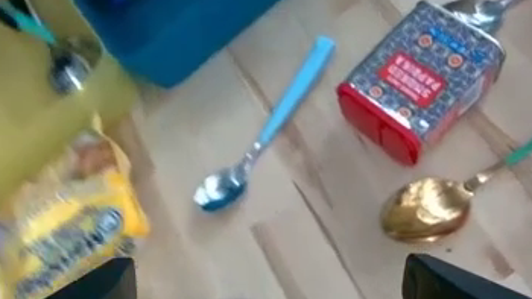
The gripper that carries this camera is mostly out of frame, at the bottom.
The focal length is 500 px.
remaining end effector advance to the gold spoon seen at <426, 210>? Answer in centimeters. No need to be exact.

Approx. 18 centimetres.

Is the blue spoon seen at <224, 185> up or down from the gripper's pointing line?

Down.

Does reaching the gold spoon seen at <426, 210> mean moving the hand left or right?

Right.

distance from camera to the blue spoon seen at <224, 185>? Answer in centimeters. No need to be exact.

Approx. 36 centimetres.

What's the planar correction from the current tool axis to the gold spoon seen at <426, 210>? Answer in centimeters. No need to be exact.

10 centimetres right and 6 centimetres down.

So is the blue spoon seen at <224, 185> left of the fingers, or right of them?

Left.

